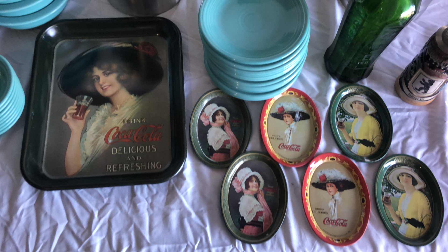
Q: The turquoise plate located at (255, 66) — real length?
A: 15.7 cm.
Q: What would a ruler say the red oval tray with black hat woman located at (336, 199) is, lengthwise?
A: 15.4 cm.
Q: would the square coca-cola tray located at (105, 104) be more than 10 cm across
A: Yes.
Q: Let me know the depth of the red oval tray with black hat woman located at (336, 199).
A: 63.9 cm.
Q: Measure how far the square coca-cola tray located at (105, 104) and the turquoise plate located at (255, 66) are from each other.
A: 27.7 cm.
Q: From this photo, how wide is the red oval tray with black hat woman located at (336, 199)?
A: 10.9 cm.
